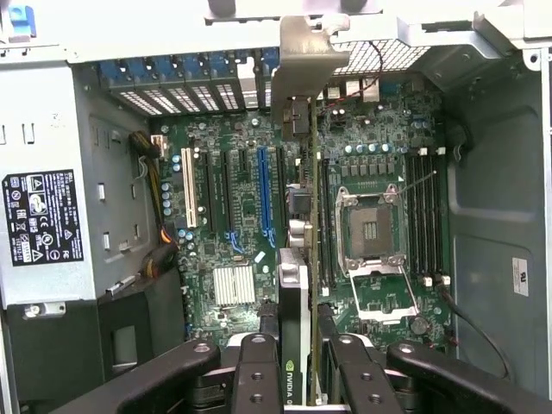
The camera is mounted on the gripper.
The gpu at pixel (293, 285) and the CPU socket at pixel (372, 228): how much farther off is the second one?
10.0 inches
Pick the nearer of pixel (150, 77) and pixel (184, 379).
pixel (184, 379)
Which one is more distant from the lens: pixel (211, 219) or pixel (54, 85)?
pixel (211, 219)
what is distance of pixel (447, 352) to the camera
15.5 inches
